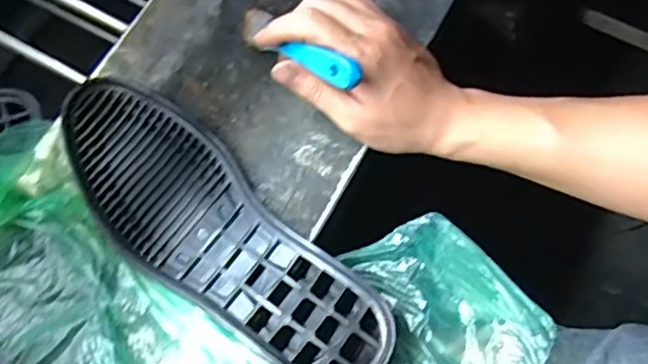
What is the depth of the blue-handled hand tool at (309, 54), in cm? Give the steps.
Edges: (243, 19), (360, 81)
Actual span parallel to the image plane ≈ 9.3 cm
Span in pixels = √((360 - 243)² + (81 - 19)²) = 132 px
Focal length ≈ 610 px
Distance = focal length × actual span / span in pixels = 610 × 9.3 / 132 = 43.0 cm
